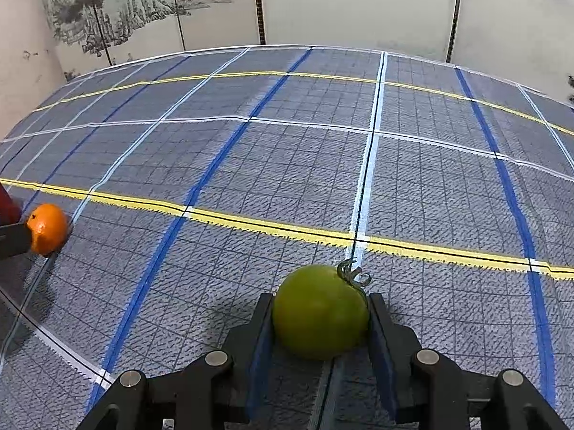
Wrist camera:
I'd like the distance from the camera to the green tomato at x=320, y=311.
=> 9.6 cm.
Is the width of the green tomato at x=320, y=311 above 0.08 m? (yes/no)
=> No
